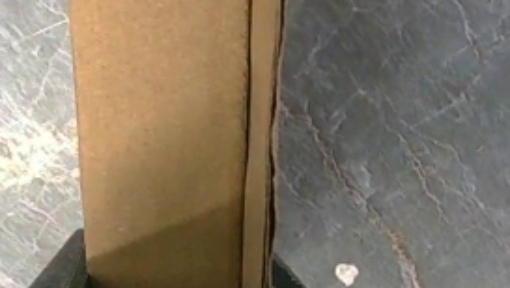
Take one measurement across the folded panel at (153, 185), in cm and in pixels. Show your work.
Physical size ≈ 2.8 cm
Edges: (81, 185), (269, 185)
Size in the image = 269 - 81 = 188 px
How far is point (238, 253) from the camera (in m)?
0.11
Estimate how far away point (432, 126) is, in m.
0.19
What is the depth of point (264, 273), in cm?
11.1
